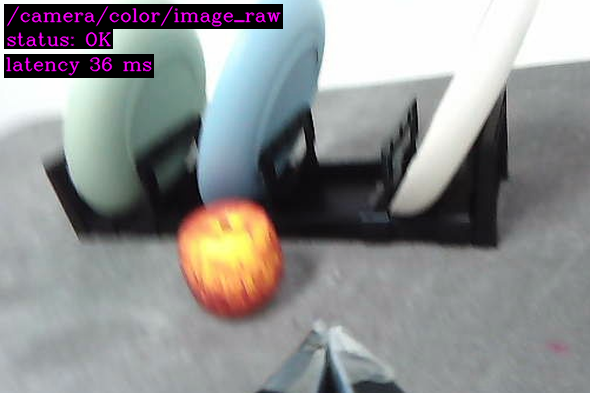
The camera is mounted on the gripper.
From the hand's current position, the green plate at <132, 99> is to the left.
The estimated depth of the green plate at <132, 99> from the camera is 42.2 centimeters.
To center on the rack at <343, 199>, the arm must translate right.
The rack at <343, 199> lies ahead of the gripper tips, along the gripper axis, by 34.5 centimeters.
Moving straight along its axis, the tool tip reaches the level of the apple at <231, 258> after 19.4 centimeters.
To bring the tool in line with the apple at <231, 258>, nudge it left.
